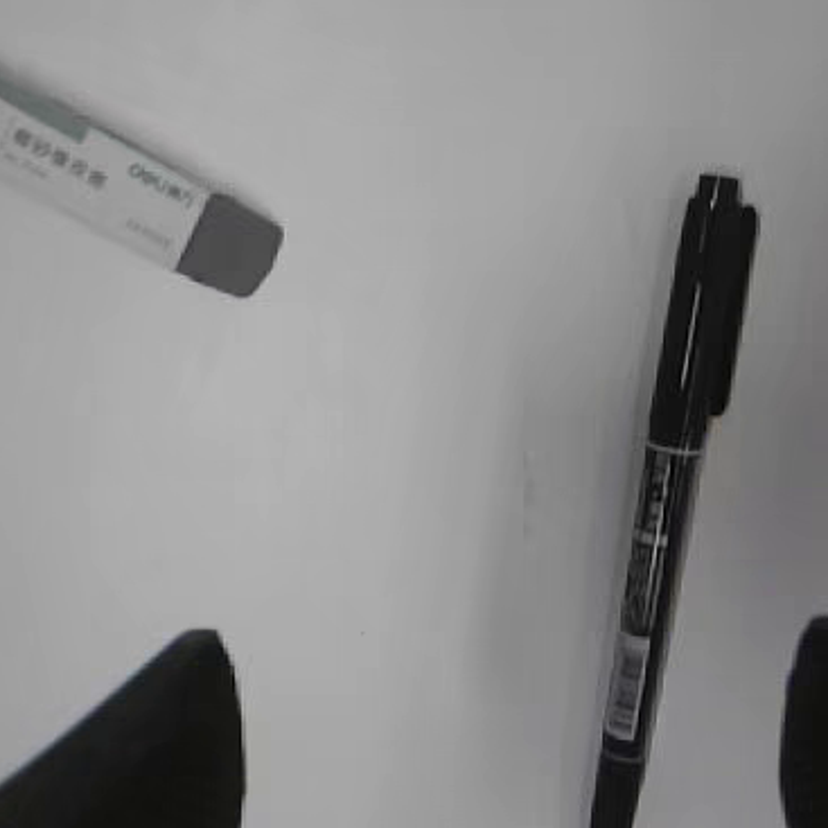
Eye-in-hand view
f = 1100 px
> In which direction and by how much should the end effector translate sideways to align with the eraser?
That's 83 millimeters left.
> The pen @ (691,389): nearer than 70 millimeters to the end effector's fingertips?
nope
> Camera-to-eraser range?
I'd estimate 190 millimeters.
